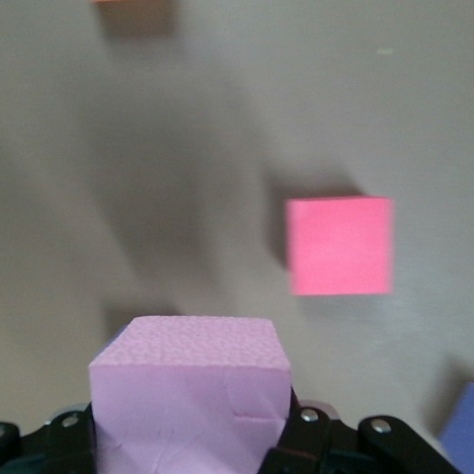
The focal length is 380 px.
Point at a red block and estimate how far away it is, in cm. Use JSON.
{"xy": [341, 246], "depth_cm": 23.3}
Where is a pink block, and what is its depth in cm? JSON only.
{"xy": [192, 391], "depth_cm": 10.8}
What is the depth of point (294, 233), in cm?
23.7
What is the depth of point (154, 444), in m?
0.109
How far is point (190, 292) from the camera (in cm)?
31.3
